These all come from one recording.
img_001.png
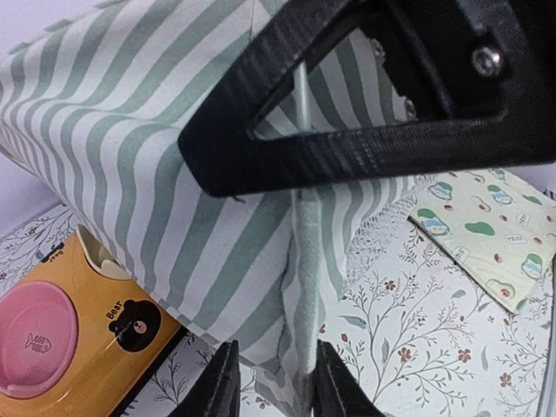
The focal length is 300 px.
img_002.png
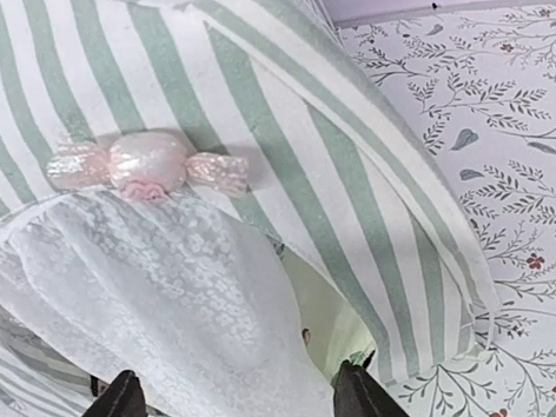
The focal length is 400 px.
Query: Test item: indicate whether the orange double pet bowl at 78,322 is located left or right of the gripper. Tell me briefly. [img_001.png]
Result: Left.
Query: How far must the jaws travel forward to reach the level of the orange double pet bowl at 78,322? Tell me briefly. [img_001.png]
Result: 0.088 m.
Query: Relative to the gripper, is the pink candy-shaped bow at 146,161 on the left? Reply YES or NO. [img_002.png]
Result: YES
